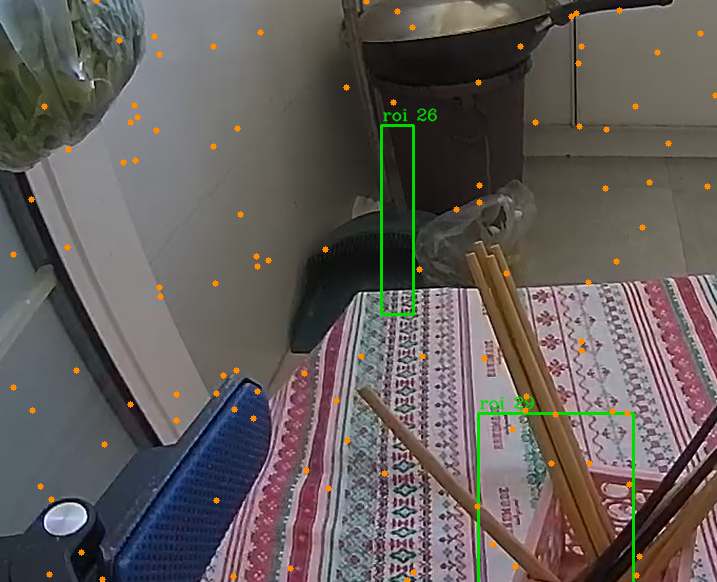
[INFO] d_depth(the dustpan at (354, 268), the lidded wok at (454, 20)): 160 mm.
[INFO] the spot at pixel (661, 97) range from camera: 1065 mm.
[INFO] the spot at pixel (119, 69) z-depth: 233 mm.
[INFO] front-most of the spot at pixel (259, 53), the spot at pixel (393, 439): The spot at pixel (393, 439).
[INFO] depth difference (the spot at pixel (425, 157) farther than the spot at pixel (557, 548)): 691 mm.
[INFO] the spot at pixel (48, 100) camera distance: 213 mm.
